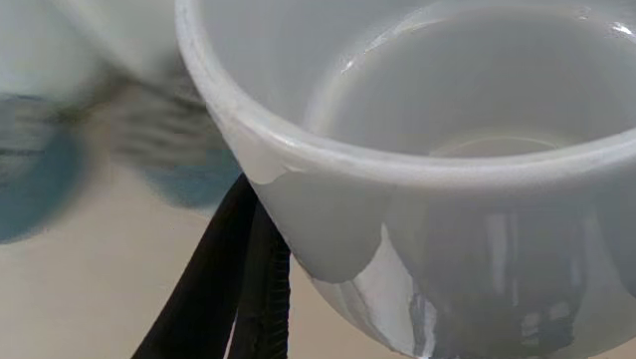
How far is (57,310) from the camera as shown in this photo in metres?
0.497

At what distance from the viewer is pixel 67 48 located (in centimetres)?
60.9

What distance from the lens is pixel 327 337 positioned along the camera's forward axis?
386mm

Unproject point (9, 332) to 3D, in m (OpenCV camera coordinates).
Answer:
(-0.219, 0.111, 0.505)

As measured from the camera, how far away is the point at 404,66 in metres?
0.129

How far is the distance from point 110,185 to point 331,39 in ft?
1.506

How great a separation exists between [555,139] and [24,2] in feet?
1.789

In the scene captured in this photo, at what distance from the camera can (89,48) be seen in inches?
24.41

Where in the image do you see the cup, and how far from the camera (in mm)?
(509, 47), 126 mm

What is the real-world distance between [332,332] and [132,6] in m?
0.279

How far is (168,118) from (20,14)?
17.6 cm

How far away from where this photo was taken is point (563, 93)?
0.123m

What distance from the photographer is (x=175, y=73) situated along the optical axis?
1.704ft

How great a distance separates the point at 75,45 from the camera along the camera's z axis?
61.1 centimetres

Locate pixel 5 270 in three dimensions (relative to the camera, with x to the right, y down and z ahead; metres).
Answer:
(-0.239, 0.072, 0.546)
